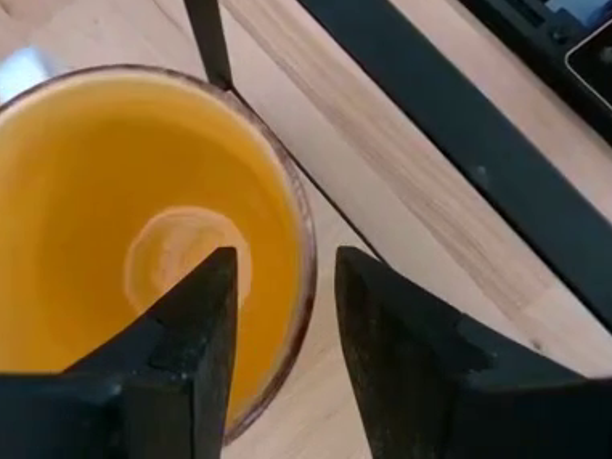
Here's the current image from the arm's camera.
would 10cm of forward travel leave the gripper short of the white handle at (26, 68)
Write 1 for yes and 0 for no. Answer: 1
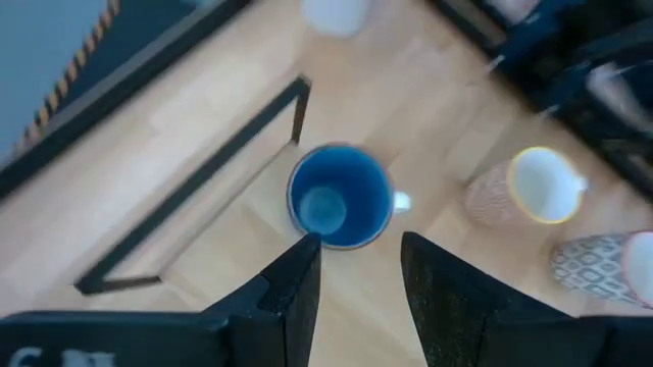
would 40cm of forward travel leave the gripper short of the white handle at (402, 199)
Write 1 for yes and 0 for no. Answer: 0
